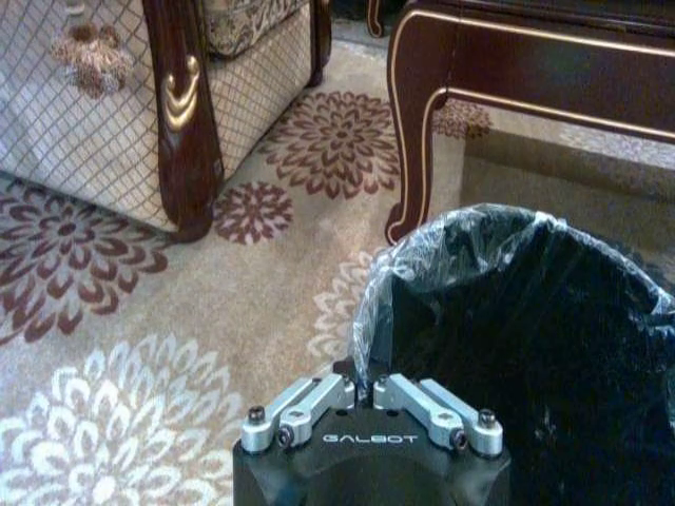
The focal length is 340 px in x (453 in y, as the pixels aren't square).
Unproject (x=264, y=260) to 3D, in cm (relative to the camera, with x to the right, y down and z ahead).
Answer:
(-19.3, 1.0, 82.0)

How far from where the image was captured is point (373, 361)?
206 mm

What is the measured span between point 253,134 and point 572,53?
30.97 inches

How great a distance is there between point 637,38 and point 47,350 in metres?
1.11

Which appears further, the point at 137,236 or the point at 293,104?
the point at 293,104

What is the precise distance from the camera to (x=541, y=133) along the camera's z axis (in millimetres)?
1260

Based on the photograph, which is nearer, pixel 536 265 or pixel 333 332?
pixel 536 265

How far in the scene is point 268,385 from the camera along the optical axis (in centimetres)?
63.2

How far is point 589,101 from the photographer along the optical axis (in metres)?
0.59

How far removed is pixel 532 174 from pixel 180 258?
105.6 cm

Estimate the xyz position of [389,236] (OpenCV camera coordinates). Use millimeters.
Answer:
(113, -35, 849)

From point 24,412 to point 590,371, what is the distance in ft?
2.65

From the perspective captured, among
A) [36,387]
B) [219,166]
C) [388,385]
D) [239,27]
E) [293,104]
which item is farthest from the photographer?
[293,104]

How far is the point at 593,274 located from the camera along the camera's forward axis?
23.0cm

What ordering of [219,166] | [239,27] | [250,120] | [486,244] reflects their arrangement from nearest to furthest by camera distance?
[486,244] → [239,27] → [219,166] → [250,120]

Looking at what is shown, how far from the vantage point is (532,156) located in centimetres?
116.2

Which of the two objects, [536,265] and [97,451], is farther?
[97,451]

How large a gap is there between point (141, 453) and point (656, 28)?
94.5 cm

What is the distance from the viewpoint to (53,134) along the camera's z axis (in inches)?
29.01

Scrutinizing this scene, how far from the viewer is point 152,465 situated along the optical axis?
1.760 ft

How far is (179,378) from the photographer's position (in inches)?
24.74

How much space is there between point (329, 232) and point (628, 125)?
62.2 centimetres

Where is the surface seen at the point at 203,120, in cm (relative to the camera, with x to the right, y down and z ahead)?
(-31.6, -22.6, 75.7)
